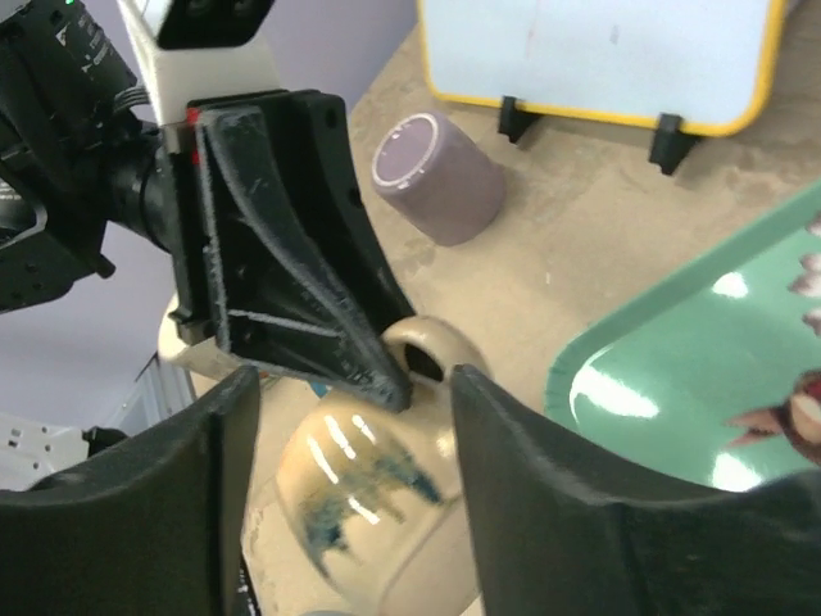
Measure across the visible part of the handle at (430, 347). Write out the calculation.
Actual span ≈ 3.7 cm
Endpoints: (385, 332), (486, 366)
Apparent span = √((486 − 385)² + (366 − 332)²) = 107 px
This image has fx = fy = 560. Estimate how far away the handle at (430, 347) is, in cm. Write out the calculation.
Distance = focal length × actual span / apparent span = 560 × 3.7 / 107 = 19.4 cm
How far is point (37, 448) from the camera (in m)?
0.507
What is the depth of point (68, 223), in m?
0.272
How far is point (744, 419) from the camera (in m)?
0.292
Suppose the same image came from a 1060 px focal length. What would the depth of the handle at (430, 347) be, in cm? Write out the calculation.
Distance = focal length × actual span / apparent span = 1060 × 3.7 / 107 = 36.7 cm
